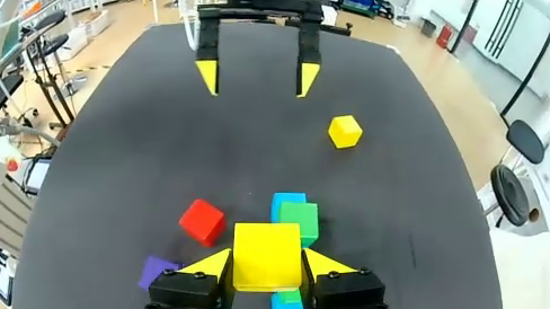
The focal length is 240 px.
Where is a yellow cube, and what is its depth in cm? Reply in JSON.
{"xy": [266, 249], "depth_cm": 10.1}
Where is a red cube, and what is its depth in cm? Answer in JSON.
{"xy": [204, 221], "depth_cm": 20.1}
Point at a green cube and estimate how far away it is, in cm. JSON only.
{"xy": [294, 212], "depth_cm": 18.6}
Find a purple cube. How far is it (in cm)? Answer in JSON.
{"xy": [153, 266], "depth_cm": 16.9}
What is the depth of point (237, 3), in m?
0.207
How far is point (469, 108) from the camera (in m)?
2.036
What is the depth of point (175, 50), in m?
0.415
